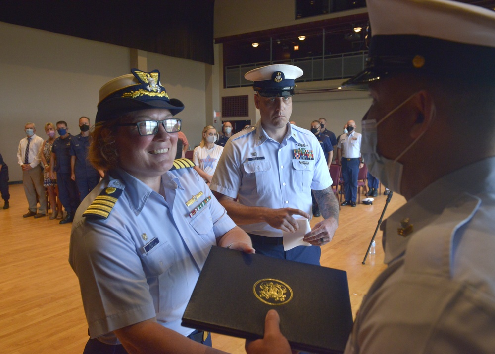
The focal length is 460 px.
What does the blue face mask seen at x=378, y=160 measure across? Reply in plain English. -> To fit around the blue face mask seen at x=378, y=160, the fingers should spread 0.14 m.
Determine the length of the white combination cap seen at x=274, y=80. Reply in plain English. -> Measured end to end, the white combination cap seen at x=274, y=80 is approximately 0.24 m.
